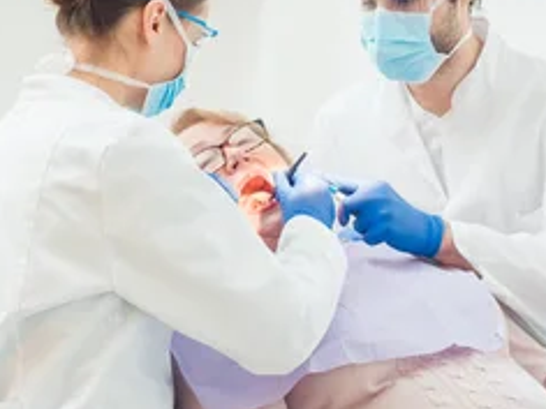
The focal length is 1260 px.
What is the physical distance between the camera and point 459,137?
7.14 ft

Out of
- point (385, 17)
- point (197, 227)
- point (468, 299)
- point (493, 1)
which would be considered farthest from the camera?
point (493, 1)

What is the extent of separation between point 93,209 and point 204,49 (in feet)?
9.64

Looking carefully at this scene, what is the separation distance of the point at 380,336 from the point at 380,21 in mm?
690

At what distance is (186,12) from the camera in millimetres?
1653

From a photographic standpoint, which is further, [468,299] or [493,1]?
[493,1]

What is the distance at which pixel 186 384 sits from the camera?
60.4 inches

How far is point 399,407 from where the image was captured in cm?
157

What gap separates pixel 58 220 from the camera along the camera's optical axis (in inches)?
54.4

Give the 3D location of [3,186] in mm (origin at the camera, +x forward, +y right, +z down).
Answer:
(1428, -305, -21)

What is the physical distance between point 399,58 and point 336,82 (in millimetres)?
2075

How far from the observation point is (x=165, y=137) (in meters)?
1.41

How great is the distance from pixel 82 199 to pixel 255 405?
33cm

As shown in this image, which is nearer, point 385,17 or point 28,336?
point 28,336

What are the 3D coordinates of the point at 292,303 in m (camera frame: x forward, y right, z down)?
(1.42, 0.02, 0.11)

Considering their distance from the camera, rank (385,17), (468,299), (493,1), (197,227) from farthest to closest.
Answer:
(493,1) → (385,17) → (468,299) → (197,227)

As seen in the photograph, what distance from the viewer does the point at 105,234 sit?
1.38m

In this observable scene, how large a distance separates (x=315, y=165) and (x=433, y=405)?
0.82 metres

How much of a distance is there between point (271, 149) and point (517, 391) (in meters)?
0.56

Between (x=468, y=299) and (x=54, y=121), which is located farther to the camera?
(x=468, y=299)

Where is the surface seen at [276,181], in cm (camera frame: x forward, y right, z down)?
(181, 1, -3)

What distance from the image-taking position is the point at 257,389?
1.51m

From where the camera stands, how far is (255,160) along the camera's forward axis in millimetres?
1909
